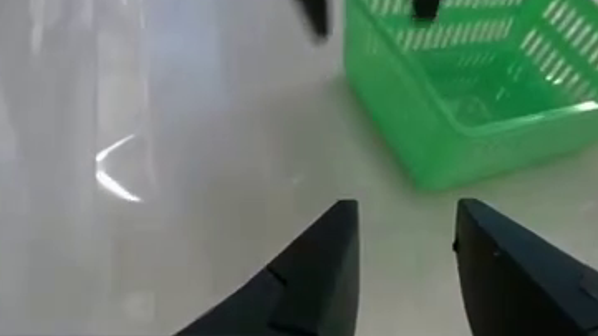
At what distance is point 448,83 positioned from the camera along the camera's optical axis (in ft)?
1.006

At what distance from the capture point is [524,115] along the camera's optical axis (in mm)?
300

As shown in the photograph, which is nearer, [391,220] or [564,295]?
[564,295]

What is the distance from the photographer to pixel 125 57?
0.276 meters

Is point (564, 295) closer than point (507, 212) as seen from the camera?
Yes

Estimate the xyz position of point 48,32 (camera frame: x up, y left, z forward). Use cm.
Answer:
(6.7, 12.1, 27.9)

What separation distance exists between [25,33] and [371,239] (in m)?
0.193

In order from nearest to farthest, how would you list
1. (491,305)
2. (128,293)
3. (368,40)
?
1. (491,305)
2. (128,293)
3. (368,40)

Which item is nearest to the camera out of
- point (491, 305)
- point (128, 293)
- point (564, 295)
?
point (564, 295)

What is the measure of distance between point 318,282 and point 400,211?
6.98 inches

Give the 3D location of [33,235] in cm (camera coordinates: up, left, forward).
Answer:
(-2.4, 9.5, 21.1)

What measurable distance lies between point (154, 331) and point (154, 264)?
2.6cm

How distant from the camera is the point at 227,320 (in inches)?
2.51

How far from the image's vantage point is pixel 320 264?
0.254 feet

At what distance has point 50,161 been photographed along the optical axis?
23.2 centimetres

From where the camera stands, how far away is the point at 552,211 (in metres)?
0.258

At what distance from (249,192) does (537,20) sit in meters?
0.202

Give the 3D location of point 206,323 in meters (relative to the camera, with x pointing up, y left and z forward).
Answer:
(-0.018, 0.010, 0.064)

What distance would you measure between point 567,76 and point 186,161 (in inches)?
8.57

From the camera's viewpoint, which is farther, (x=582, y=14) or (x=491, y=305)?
(x=582, y=14)

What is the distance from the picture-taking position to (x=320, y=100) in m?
0.281

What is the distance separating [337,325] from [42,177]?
18.8 centimetres

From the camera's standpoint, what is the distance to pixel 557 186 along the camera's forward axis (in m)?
0.269
